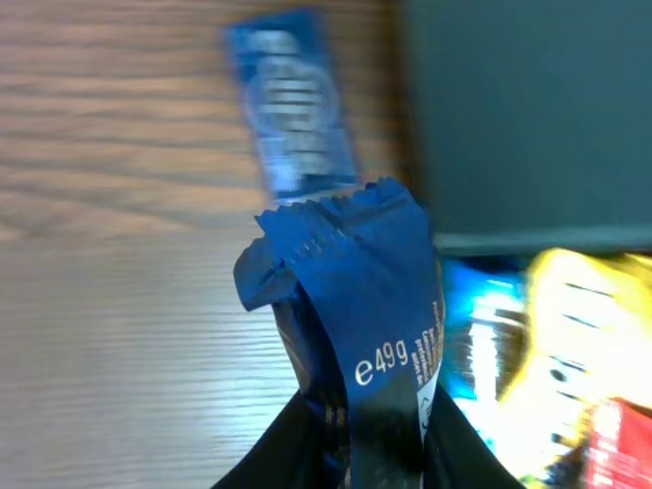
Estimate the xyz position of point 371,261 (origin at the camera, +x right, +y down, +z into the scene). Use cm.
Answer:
(0.7, 0.3, 6.5)

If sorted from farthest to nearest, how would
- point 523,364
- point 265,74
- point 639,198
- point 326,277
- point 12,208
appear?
point 12,208 > point 265,74 > point 523,364 > point 639,198 > point 326,277

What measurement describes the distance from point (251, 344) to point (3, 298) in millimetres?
117

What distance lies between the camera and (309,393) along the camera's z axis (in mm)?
69

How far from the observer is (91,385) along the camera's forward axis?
226 millimetres

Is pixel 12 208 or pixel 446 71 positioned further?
pixel 12 208

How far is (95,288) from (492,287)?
18.1 centimetres

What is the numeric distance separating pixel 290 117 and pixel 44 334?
0.157 meters

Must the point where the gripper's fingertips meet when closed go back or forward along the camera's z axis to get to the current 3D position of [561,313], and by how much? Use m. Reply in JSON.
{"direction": "forward", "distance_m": 0.059}

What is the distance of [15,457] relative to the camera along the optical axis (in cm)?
23.1

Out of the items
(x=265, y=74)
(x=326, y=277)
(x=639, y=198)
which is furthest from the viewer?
(x=265, y=74)

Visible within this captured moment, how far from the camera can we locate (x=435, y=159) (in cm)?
14.2

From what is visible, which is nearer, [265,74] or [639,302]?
[639,302]

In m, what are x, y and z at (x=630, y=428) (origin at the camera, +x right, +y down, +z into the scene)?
(0.121, 0.073, 0.163)

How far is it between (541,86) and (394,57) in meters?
0.077

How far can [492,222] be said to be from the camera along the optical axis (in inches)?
5.27

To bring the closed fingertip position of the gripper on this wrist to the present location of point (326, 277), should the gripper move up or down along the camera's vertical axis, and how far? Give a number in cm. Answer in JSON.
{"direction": "up", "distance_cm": 2.9}

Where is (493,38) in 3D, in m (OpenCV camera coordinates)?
(0.063, -0.077, 0.158)

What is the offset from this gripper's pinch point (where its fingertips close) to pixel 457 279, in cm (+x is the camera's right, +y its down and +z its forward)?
(4.2, -2.0, 7.2)

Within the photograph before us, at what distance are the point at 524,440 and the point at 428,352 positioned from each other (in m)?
0.143

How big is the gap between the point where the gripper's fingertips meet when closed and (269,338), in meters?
0.134

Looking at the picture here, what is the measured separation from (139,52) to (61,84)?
0.037m

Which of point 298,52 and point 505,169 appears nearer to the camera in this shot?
point 505,169

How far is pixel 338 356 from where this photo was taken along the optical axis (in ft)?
0.200

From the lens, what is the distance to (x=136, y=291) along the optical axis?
0.721 feet

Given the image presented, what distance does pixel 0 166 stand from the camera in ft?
0.697

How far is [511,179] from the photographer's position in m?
0.139
